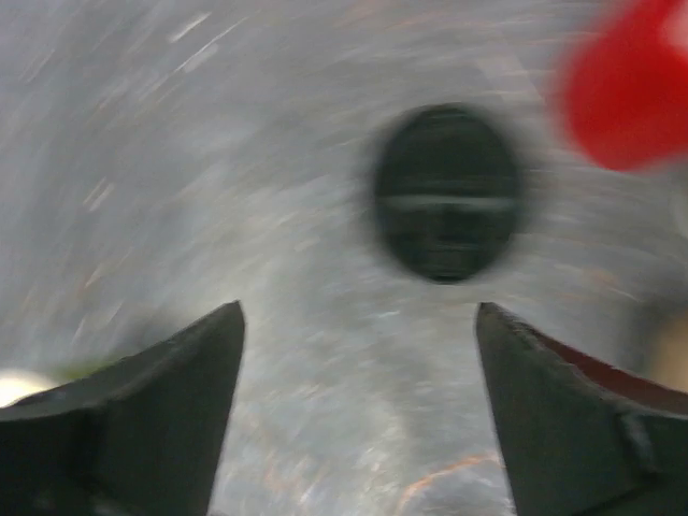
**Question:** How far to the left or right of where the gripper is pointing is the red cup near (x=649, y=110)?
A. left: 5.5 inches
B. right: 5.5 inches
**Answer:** B. right: 5.5 inches

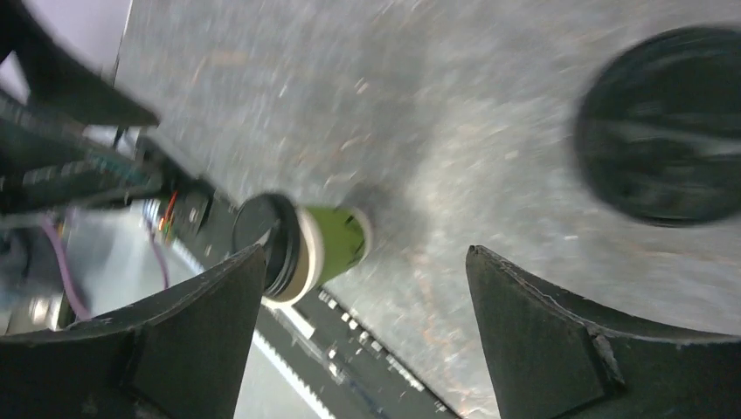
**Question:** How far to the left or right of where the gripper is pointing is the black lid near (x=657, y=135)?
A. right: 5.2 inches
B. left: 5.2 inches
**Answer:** A. right: 5.2 inches

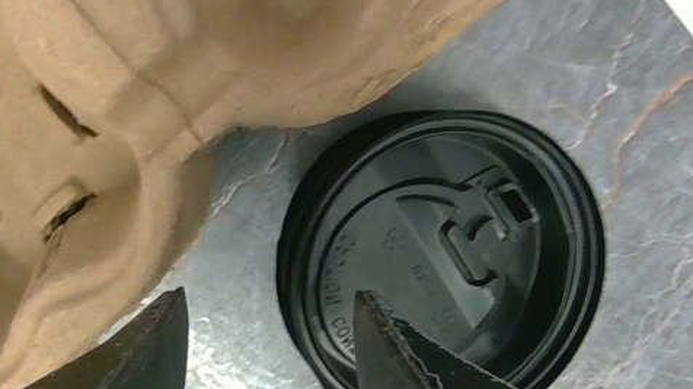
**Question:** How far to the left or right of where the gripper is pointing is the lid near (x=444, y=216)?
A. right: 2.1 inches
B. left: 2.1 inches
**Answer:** A. right: 2.1 inches

